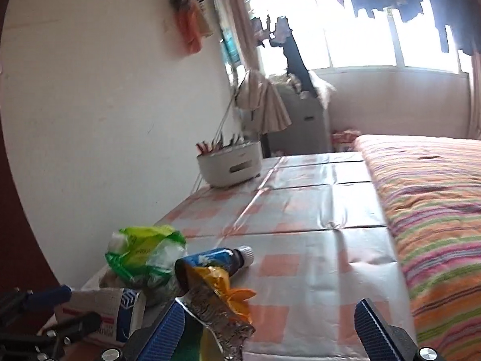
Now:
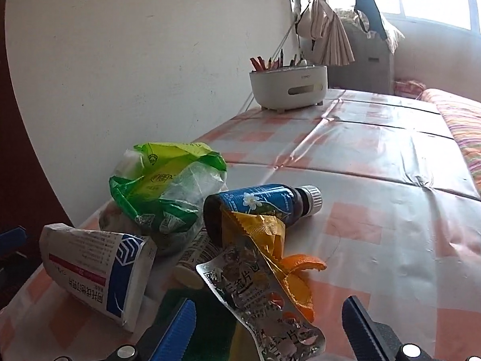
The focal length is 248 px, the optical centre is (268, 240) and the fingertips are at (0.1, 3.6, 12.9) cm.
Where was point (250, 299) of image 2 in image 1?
[209, 315]
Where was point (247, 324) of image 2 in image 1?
[210, 328]
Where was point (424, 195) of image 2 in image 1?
[333, 235]
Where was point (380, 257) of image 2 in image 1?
[297, 283]
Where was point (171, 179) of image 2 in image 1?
[150, 252]
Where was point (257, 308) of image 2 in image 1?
[214, 319]
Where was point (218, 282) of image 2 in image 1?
[189, 306]
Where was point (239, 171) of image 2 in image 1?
[196, 242]
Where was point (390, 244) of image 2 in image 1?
[304, 274]
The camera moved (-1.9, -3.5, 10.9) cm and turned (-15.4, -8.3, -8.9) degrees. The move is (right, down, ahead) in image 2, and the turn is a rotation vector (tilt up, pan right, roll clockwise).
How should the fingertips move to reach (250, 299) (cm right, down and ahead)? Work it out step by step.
Match in image 1: (209, 315)
Lens distortion: small
Without the rotation = (209, 315) rotated by (15.4, 8.3, 8.9) degrees = (242, 239)
Parallax in y = 239 - 299 = -60 px
Pixels from centre = 239 - 240 = -1 px
Depth = (focal length * move down - pixels from centre * move ahead) / parallax = (248 * (-3.5) - (-1) * 10.9) / (-60) = (-868 - (-10.9)) / (-60) = -857.1 / (-60) = 14.3 cm
Right of the camera = (x - centre x) * depth / focal length = (250 - 268) * 14.3 / 248 = -1.0 cm
Down from the camera = (y - centre y) * depth / focal length = (299 - 240) * 14.3 / 248 = 3.4 cm
Offset = (right, down, depth) - fingertips = (-1.0, 3.4, 14.3) - (0.1, 3.6, 12.9) = (-1.1, -0.2, 1.4) cm
Would the fingertips close on that exact spot? maybe
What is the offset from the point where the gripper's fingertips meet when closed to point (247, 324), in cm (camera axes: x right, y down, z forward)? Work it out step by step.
Match in image 1: (210, 328)
Lens distortion: small
Without the rotation = (210, 328) rotated by (15.4, 8.3, 8.9) degrees = (242, 250)
Parallax in y = 250 - 324 = -74 px
Pixels from centre = 250 - 240 = 10 px
Depth = (focal length * move down - pixels from centre * move ahead) / parallax = (248 * (-3.5) - 10 * 10.9) / (-74) = (-868 - 109) / (-74) = -977 / (-74) = 13.2 cm
Right of the camera ~ -1.1 cm
Down from the camera ~ 4.7 cm
Offset = (right, down, depth) - fingertips = (-1.1, 4.7, 13.2) - (0.1, 3.6, 12.9) = (-1.2, 1.1, 0.3) cm
Would the fingertips close on that exact spot? maybe
